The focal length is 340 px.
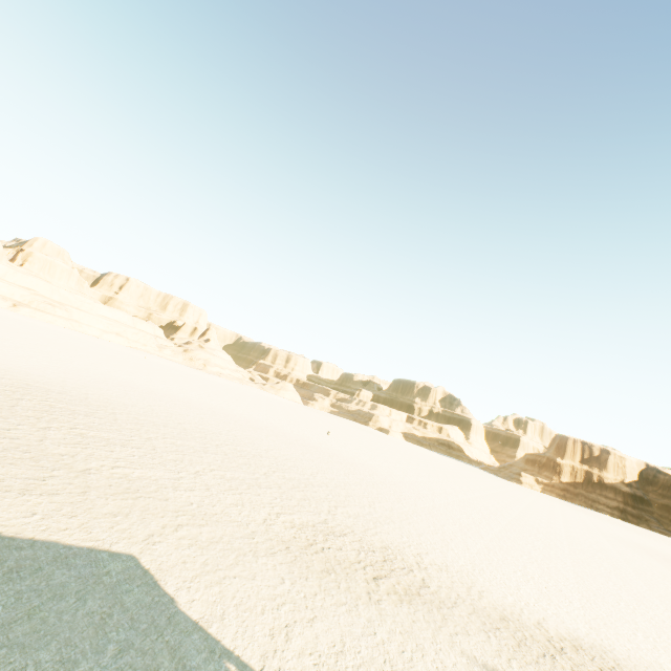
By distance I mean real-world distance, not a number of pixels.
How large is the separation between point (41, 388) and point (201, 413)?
1050 centimetres

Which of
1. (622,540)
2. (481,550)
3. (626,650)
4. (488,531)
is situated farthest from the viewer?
(622,540)

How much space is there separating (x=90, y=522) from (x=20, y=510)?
49.9 inches

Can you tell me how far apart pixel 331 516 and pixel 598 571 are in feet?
57.2

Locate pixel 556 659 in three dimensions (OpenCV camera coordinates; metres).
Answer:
(5.30, 7.80, 8.06)

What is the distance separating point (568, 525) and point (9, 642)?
45.8 m

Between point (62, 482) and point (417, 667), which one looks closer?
point (417, 667)

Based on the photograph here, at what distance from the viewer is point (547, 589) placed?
509 inches

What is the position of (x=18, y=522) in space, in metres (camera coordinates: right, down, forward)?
(-5.93, 3.50, 6.28)

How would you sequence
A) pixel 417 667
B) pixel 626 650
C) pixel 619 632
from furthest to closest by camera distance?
1. pixel 619 632
2. pixel 626 650
3. pixel 417 667

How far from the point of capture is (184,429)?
60.2 ft

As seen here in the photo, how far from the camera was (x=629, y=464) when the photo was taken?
7662 centimetres

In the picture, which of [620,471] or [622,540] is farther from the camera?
[620,471]

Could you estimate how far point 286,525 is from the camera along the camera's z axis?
10375mm

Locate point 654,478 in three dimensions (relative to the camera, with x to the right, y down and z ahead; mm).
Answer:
(73032, 32739, 76750)

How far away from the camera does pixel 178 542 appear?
24.5 feet

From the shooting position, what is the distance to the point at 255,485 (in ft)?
42.9

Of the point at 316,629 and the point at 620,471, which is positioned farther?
the point at 620,471

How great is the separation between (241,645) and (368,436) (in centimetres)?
6445

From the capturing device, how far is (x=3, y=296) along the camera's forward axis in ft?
210

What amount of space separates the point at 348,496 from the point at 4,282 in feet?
274

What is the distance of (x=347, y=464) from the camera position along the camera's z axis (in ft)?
83.0

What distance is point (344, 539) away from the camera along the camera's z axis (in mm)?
10883
